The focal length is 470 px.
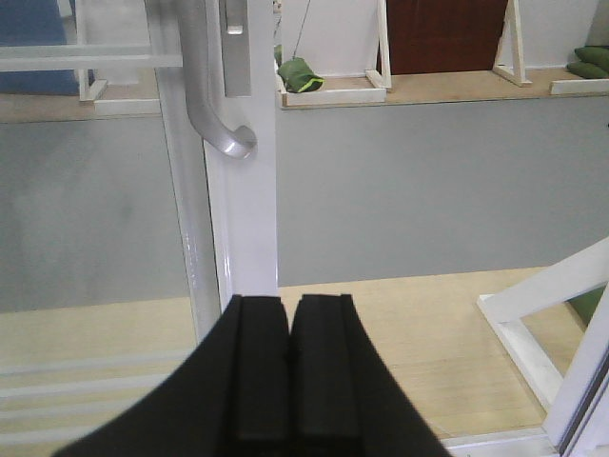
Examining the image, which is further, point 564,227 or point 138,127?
point 564,227

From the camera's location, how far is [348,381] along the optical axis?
0.083 meters

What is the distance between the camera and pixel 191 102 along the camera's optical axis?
429 mm

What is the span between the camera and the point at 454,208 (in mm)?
1845

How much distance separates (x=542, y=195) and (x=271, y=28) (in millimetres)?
1813

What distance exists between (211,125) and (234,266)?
221 millimetres

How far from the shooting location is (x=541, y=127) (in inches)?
98.93

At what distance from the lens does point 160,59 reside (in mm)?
463

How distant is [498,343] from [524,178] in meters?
1.050

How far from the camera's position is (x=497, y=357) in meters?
1.204

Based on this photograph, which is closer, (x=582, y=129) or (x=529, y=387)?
(x=529, y=387)

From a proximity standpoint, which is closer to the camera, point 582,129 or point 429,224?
point 429,224

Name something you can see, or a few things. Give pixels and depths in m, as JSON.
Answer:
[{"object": "stile", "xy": [243, 228], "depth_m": 0.572}]

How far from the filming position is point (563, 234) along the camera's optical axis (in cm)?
169.5

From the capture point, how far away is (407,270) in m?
1.521

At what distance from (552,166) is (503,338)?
122.6 centimetres

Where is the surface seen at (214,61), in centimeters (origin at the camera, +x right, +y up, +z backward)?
(-7.6, 14.3, -46.3)

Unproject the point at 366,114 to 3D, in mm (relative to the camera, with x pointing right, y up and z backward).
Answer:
(421, 525, -2679)
